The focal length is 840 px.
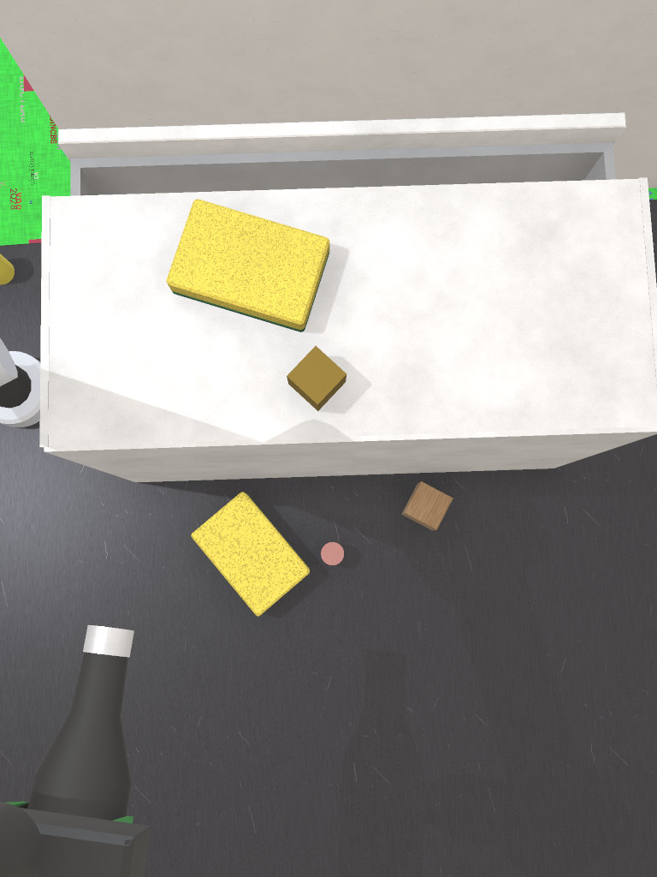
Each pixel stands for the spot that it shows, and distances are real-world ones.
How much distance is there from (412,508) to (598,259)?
34.0 cm

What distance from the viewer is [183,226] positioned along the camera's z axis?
64.4 cm

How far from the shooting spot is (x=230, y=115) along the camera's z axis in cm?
137.9

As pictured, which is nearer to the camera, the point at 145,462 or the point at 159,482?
the point at 145,462

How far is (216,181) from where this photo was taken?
720mm

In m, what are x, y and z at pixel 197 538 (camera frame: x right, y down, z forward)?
(-0.136, 0.103, 0.877)

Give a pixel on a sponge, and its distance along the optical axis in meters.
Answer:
(251, 553), 0.875 meters

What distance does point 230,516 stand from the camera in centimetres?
88.0

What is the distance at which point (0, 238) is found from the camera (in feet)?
5.88

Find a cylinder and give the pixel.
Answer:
[332,553]

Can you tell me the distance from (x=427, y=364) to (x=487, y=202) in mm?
135

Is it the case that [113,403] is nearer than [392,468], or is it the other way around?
[113,403]

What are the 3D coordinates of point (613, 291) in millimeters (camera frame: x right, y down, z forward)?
(216, -111, 640)

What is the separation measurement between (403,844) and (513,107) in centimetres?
114.5

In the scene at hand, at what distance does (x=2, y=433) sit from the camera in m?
0.93

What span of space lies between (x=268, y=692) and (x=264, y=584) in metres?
0.12

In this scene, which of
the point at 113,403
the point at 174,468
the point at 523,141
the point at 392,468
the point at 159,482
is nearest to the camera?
the point at 113,403

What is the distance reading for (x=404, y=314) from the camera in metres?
0.64

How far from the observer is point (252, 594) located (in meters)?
0.87
